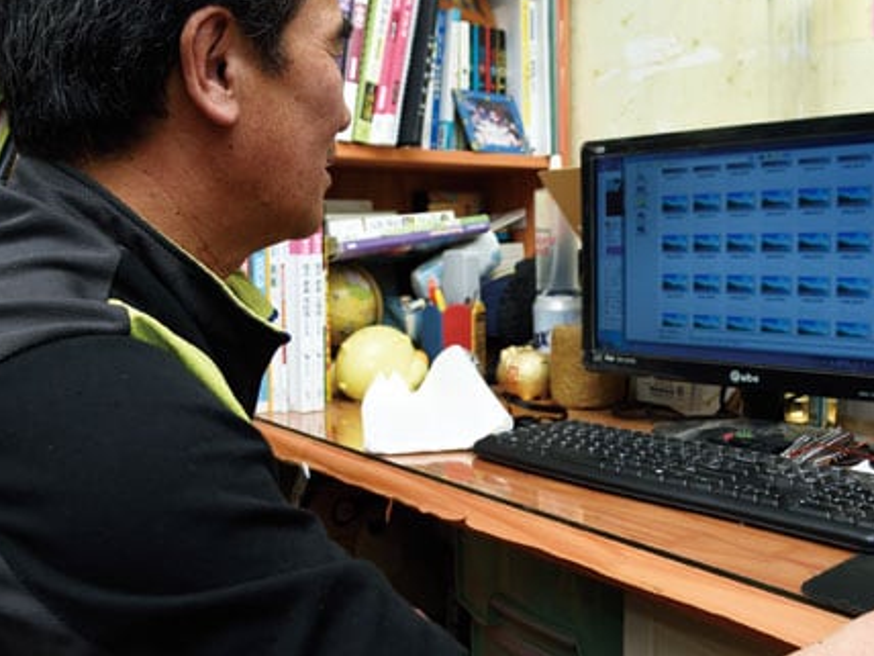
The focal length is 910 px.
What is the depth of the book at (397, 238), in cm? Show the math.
Opposite edges: (324, 239), (488, 227)
True size ~ 27.8 cm
Size in the image = sqrt((488 - 324)**2 + (239 - 227)**2) = 164 px
Depth = focal length * true size / size in the image = 910 * 27.8 / 164 = 154.3 cm
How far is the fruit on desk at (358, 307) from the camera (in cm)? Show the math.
Opposite edges: (337, 266), (337, 347)
True size ~ 13.2 cm
Size in the image = 347 - 266 = 81 px
Depth = focal length * true size / size in the image = 910 * 13.2 / 81 = 148.3 cm
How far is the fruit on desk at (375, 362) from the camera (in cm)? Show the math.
Opposite edges: (334, 362), (428, 362)
True size ~ 14.2 cm
Size in the image = 428 - 334 = 94 px
Depth = focal length * true size / size in the image = 910 * 14.2 / 94 = 137.5 cm
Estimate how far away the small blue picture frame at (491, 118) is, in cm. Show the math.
Opposite edges: (453, 92), (528, 152)
True size ~ 17.1 cm
Size in the image = sqrt((528 - 453)**2 + (152 - 92)**2) = 96 px
Depth = focal length * true size / size in the image = 910 * 17.1 / 96 = 162.1 cm
